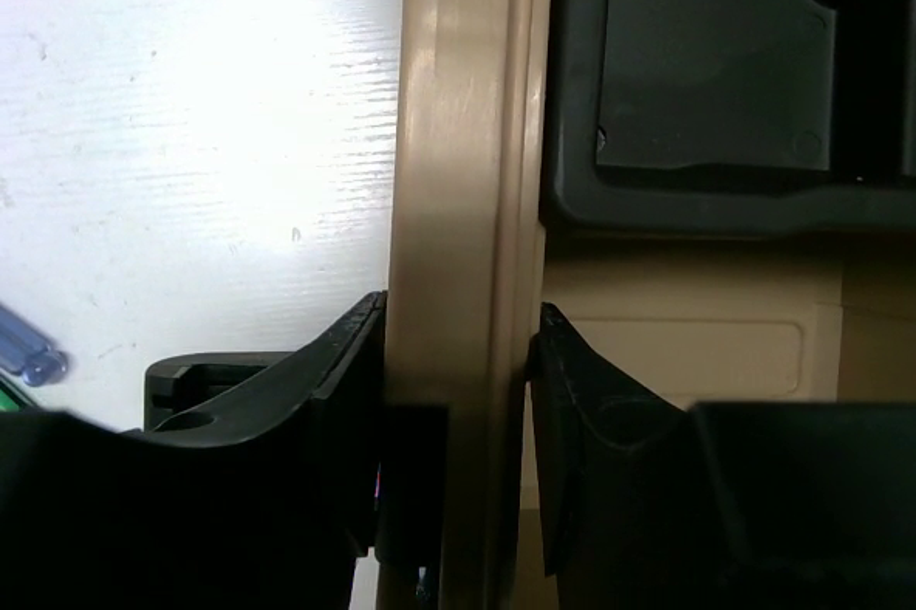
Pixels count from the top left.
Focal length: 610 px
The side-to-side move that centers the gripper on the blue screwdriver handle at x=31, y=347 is 179 millimeters left.
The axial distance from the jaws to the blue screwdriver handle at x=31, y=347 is 40 millimeters.
